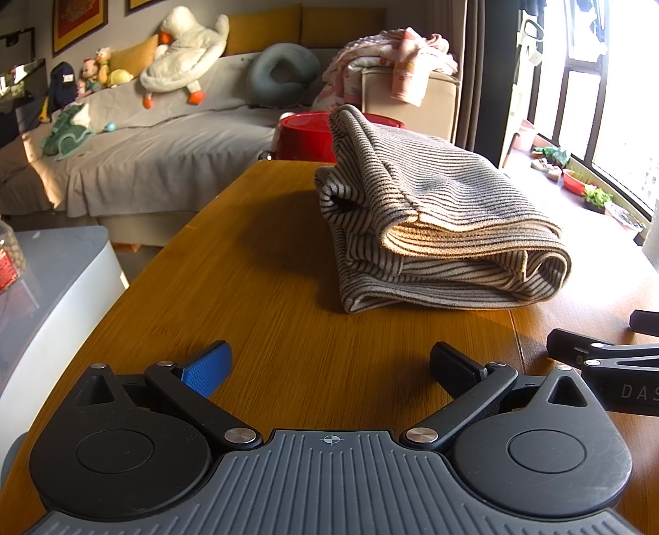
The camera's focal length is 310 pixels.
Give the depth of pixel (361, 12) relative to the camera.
41.5 in
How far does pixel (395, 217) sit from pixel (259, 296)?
3.9 in
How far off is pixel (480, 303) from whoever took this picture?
6.9 in
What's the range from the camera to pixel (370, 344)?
6.3 in
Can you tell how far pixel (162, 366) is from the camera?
3.5 in
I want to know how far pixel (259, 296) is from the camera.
7.5 in
